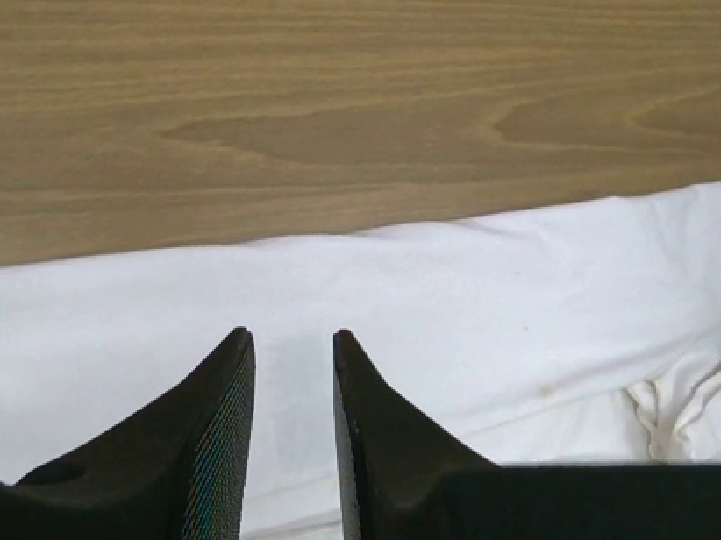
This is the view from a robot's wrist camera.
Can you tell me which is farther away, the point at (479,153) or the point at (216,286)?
point at (479,153)
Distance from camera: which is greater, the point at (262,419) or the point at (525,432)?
point at (525,432)
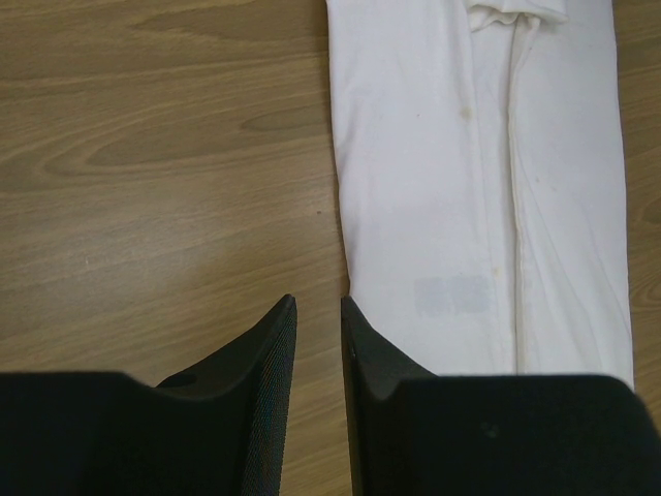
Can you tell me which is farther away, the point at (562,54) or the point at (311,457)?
point at (562,54)
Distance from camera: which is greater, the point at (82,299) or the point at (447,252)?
point at (447,252)
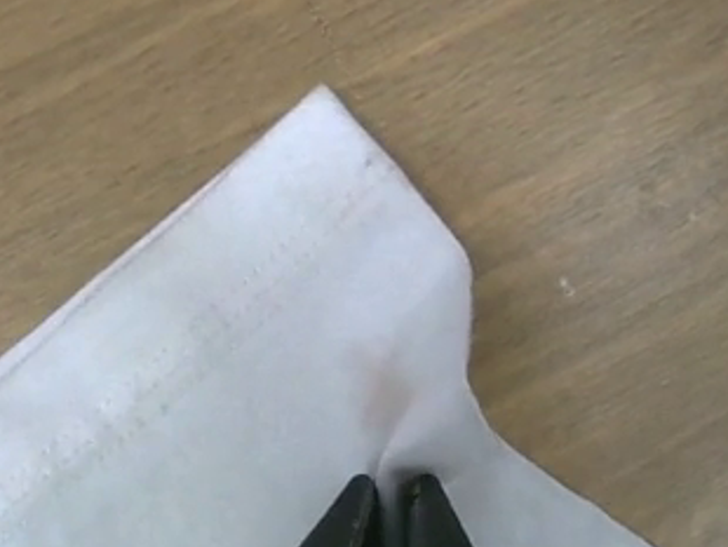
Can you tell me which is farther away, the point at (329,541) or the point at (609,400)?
point at (609,400)
